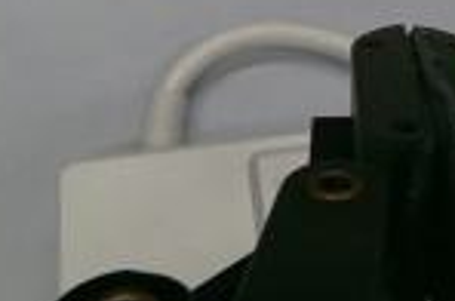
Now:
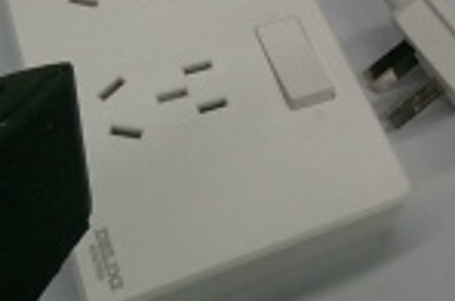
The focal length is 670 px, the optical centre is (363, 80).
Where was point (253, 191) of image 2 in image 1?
out of view
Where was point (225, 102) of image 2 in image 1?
out of view
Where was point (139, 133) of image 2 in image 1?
out of view
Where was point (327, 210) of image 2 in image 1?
out of view
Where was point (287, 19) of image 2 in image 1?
out of view
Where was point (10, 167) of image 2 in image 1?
on the gripper
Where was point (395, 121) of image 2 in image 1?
out of view
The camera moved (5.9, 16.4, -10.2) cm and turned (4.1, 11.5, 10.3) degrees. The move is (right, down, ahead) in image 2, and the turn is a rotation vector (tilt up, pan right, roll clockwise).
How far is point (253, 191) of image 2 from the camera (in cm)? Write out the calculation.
Match in image 1: out of view, so can't triangulate
Estimated depth ≈ 17.0 cm
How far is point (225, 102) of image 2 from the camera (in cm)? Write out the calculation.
Match in image 1: out of view, so can't triangulate
Estimated depth ≈ 18.2 cm
